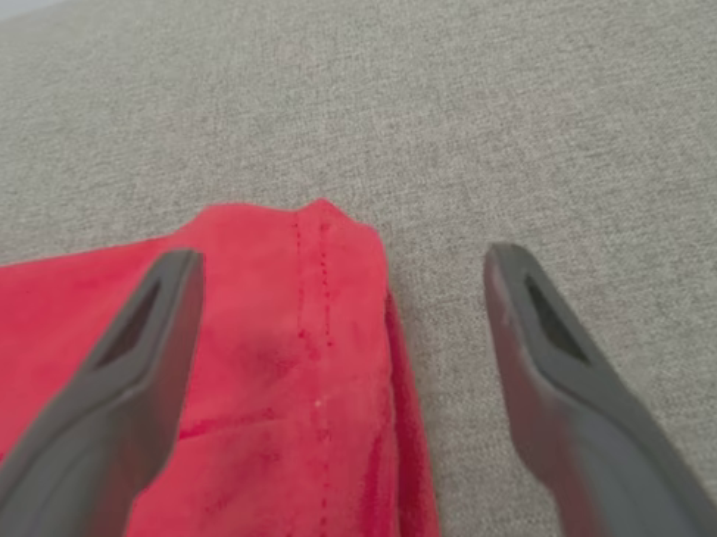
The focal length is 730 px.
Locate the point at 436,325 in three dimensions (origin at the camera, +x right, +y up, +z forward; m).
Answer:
(0.018, -0.013, 0.161)

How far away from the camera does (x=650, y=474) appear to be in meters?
0.072

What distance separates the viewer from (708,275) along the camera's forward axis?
5.96 inches

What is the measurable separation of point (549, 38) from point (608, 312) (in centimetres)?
10.3

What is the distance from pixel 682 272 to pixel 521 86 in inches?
3.05

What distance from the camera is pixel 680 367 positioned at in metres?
0.141

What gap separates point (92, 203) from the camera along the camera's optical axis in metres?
0.222

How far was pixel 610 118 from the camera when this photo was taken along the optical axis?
0.188 metres

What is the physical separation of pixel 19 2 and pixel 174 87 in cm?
35.9

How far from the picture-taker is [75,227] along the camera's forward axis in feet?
0.709

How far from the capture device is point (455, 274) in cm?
16.8

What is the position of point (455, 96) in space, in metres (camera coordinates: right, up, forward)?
(0.029, 0.051, 0.210)

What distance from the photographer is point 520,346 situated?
91mm

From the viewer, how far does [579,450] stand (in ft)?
0.251

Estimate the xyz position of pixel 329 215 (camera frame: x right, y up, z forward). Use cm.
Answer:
(-0.7, 1.3, 17.2)

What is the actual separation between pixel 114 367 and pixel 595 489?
5.6 centimetres
